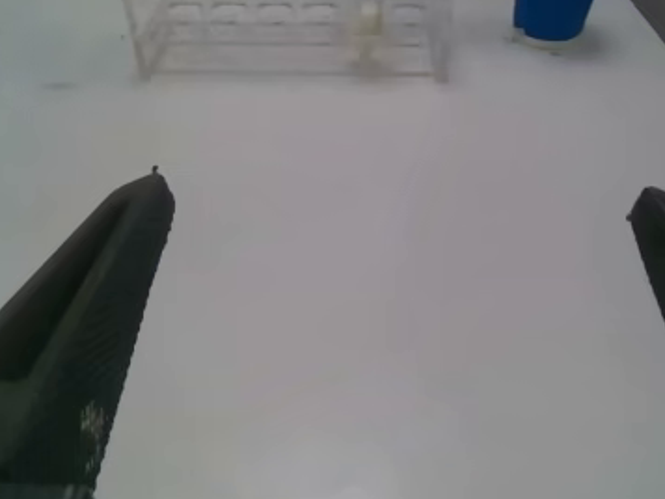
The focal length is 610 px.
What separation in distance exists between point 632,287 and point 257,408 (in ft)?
0.665

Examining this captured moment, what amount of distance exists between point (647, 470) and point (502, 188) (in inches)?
7.12

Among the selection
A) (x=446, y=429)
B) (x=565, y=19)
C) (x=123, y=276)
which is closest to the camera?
(x=123, y=276)

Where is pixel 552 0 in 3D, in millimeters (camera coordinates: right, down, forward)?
(175, -198, 467)

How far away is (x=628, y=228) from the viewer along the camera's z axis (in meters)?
0.345

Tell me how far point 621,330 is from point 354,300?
0.133 m

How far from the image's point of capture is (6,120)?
435mm

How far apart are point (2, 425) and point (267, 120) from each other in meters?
0.371

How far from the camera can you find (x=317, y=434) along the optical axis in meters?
0.263

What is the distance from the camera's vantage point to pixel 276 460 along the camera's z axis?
25.6 cm

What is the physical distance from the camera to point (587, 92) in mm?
449

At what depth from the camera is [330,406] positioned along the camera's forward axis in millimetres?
272

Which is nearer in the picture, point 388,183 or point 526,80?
point 388,183

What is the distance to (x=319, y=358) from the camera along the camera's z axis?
0.290 m

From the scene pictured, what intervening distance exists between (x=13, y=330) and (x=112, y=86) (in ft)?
1.377

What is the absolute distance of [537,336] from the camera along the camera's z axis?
11.61 inches

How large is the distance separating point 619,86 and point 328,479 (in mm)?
372

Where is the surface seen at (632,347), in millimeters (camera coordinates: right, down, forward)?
(145, 47, 289)

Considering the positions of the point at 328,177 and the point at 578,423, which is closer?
the point at 578,423

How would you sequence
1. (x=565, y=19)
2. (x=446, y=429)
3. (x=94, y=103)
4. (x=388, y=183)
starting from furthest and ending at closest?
(x=565, y=19) > (x=94, y=103) > (x=388, y=183) > (x=446, y=429)

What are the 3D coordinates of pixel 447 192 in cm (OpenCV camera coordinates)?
(7.1, -3.5, 37.0)

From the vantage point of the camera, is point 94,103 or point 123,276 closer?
point 123,276

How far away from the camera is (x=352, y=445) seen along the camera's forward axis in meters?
0.260
